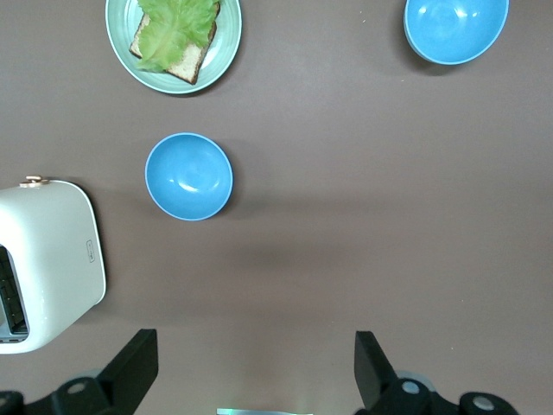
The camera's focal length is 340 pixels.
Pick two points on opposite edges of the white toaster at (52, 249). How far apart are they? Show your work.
True span ≈ 24.7 cm
Opposite edges: (52, 180), (52, 339)
Apparent span = 339 - 180 = 159 px
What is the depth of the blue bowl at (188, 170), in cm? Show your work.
True span ≈ 13.5 cm
Opposite edges: (189, 132), (189, 220)
Apparent span = 220 - 132 = 88 px
Distance = focal length × true span / apparent span = 340 × 13.5 / 88 = 52.2 cm
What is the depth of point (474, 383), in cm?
63.6
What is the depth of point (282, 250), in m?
0.587
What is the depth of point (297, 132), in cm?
53.9
